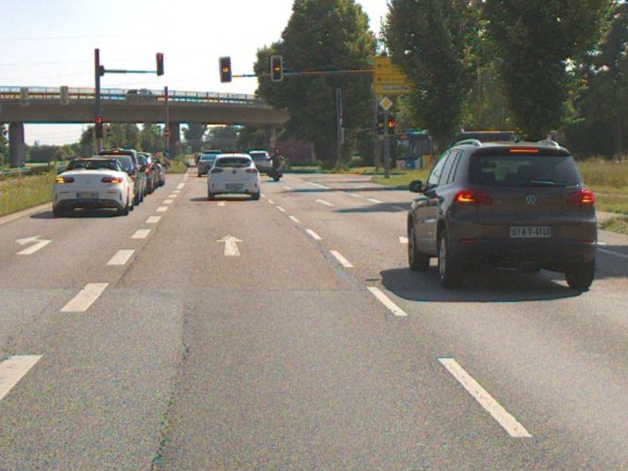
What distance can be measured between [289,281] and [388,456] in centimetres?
1016

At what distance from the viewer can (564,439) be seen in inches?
309

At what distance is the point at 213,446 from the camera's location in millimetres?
7473

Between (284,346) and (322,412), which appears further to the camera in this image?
(284,346)

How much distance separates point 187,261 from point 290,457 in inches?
531

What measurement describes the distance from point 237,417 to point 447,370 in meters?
2.45

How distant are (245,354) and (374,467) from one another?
4.05 metres

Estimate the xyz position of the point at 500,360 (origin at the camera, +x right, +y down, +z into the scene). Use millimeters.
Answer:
(1419, 905, 10889)

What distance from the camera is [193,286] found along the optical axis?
16.8 meters

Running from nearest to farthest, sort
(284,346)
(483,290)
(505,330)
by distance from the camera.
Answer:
(284,346) → (505,330) → (483,290)

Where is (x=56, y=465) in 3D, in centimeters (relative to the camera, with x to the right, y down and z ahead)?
(-129, 110, 712)

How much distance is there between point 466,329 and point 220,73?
66725 millimetres

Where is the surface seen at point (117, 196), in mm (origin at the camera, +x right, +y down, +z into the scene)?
(-4773, -915, 34185)

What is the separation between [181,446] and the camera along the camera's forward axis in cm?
752

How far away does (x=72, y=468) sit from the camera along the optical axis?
23.0 feet

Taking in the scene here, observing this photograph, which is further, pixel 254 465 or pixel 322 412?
pixel 322 412

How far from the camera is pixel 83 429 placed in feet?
26.1

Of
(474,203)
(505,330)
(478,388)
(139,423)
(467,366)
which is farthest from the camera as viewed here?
(474,203)

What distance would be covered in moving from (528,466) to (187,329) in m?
5.81

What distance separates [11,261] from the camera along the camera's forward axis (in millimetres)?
20419

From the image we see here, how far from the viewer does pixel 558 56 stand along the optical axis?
1838 inches

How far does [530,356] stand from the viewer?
11.0 metres

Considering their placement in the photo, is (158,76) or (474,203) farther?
(158,76)
